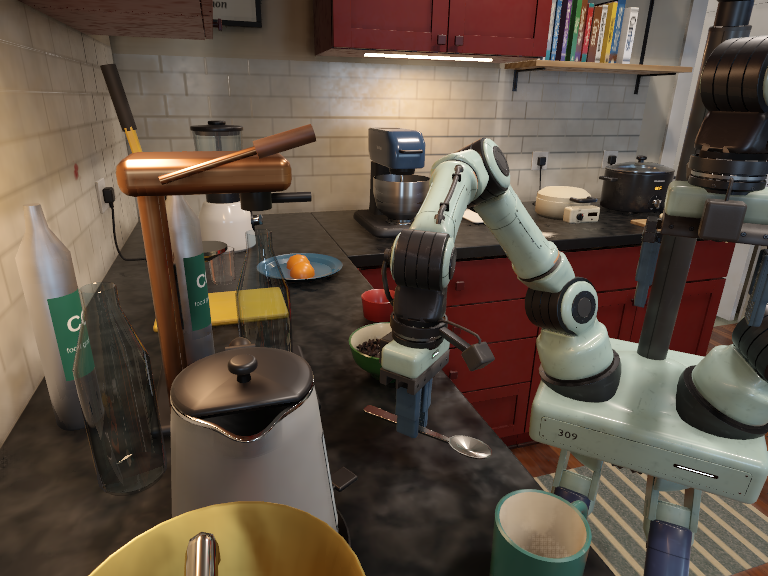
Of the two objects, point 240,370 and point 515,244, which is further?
point 515,244

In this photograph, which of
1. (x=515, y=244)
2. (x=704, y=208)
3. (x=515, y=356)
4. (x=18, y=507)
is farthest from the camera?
(x=515, y=356)

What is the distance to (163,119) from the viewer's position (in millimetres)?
1830

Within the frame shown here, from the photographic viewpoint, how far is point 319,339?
989 millimetres

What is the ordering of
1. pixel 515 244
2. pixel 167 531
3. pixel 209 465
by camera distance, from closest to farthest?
pixel 167 531, pixel 209 465, pixel 515 244

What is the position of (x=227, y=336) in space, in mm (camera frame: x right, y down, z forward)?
(-310, 96, 995)

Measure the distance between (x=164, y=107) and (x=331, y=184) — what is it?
678 mm

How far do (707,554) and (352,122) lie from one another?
197.7 centimetres

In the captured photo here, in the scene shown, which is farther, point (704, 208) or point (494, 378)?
point (494, 378)

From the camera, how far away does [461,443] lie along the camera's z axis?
63.3cm

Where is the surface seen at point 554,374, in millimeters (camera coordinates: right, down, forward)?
(330, 167, 971)

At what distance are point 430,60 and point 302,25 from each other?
52.9cm

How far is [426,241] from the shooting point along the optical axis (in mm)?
553

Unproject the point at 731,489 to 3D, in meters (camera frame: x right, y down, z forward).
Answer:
(0.582, 0.337, 0.839)

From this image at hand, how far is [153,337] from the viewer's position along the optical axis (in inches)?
38.80

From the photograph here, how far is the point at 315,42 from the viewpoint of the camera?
187.2 centimetres

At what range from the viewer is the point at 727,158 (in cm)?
46.5

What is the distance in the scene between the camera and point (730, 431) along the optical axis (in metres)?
0.842

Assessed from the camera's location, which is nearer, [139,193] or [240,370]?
[240,370]

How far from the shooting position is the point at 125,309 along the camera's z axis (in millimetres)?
1113

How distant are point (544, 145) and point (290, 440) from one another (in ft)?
7.373

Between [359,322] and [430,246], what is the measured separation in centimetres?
54.2

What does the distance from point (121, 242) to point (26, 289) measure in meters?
1.023
